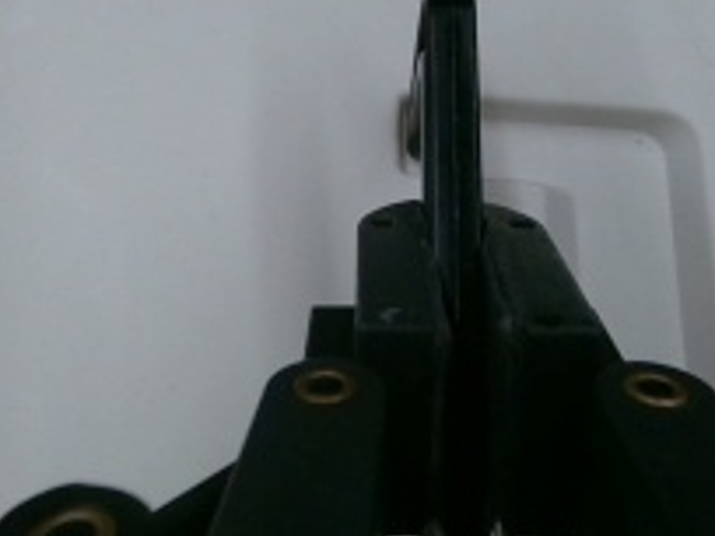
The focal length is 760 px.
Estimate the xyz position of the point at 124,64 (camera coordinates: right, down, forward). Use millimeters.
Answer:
(-41, -36, 131)

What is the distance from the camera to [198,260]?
0.390 feet

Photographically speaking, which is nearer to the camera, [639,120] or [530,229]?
[530,229]

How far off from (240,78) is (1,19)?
0.143 ft

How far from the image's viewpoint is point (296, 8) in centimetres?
14.1

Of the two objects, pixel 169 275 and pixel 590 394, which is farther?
pixel 169 275

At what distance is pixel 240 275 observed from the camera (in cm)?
11.9

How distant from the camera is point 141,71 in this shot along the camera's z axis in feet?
0.430

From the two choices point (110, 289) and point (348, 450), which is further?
point (110, 289)

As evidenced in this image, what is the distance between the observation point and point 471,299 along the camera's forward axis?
0.092 metres

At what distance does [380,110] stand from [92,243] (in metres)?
0.054

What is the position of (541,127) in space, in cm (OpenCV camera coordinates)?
(3.6, -2.7, 14.6)

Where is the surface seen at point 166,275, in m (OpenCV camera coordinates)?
(-0.029, 0.001, 0.117)

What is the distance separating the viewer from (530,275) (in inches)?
3.34

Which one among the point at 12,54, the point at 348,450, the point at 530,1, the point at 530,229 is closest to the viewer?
the point at 348,450

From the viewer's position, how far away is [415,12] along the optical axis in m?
0.144

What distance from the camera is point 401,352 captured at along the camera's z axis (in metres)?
0.075

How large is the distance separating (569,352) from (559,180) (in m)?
0.075

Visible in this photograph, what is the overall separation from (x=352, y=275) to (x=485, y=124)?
0.045m

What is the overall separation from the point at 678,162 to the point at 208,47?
9.2cm

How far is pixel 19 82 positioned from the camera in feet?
0.417

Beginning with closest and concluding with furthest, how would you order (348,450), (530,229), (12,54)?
(348,450), (530,229), (12,54)
